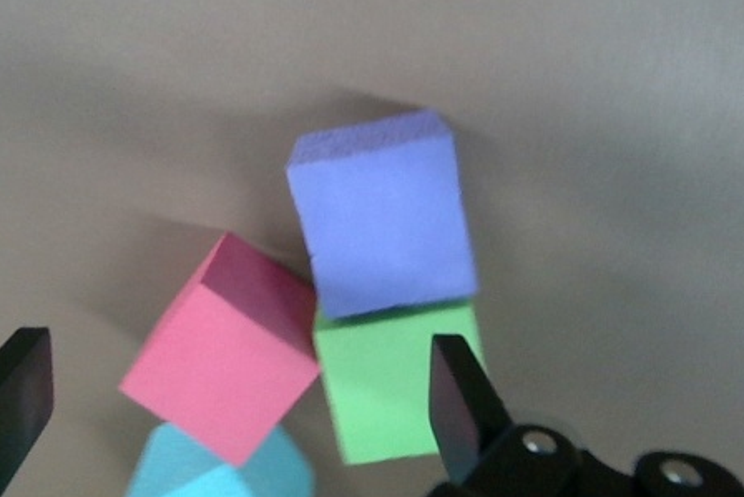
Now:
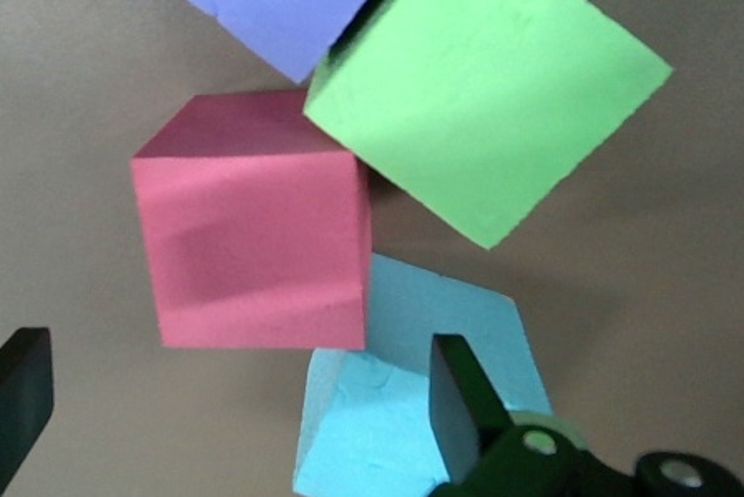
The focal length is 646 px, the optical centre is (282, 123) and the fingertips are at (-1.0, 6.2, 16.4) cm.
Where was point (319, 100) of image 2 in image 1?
[326, 333]
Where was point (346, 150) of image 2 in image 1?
[317, 365]
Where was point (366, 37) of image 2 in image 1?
[374, 326]
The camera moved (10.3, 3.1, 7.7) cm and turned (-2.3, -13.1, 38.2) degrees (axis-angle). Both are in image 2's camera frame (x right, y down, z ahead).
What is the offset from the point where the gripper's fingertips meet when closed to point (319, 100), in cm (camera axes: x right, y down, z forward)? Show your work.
In image 1: (326, 333)
Lens distortion: small
Without the rotation = (326, 333) rotated by (2.3, 13.1, -38.2) degrees = (589, 194)
Parallax in x = 589 - 319 = 270 px
Pixels from centre = 589 - 282 = 307 px
Depth = (focal length · move right - pixels from centre · move ahead) / parallax = (646 · 10.3 - 307 · 7.7) / 270 = (6653.8 - 2363.9) / 270 = 4289.9 / 270 = 15.9 cm
Right of the camera = (x - centre x) · depth / focal length = (319 - 282) · 15.9 / 646 = 0.9 cm
Down from the camera = (y - centre y) · depth / focal length = (100 - 123) · 15.9 / 646 = -0.6 cm
Offset = (right, down, depth) - fingertips = (0.9, -0.6, 15.9) - (-1.0, 6.2, 16.4) = (1.9, -6.8, -0.5) cm
Between the fingers? no
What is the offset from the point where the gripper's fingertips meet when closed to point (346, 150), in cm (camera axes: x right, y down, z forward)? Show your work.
In image 1: (317, 365)
Lens distortion: small
Without the rotation = (317, 365) rotated by (2.3, 13.1, -38.2) degrees = (602, 226)
Parallax in x = 602 - 346 = 256 px
Pixels from centre = 602 - 282 = 320 px
Depth = (focal length · move right - pixels from centre · move ahead) / parallax = (646 · 10.3 - 320 · 7.7) / 256 = (6653.8 - 2464) / 256 = 4189.8 / 256 = 16.4 cm
Right of the camera = (x - centre x) · depth / focal length = (346 - 282) · 16.4 / 646 = 1.6 cm
Down from the camera = (y - centre y) · depth / focal length = (150 - 123) · 16.4 / 646 = 0.7 cm
Offset = (right, down, depth) - fingertips = (1.6, 0.7, 16.4) - (-1.0, 6.2, 16.4) = (2.6, -5.5, 0.0) cm
Between the fingers? no
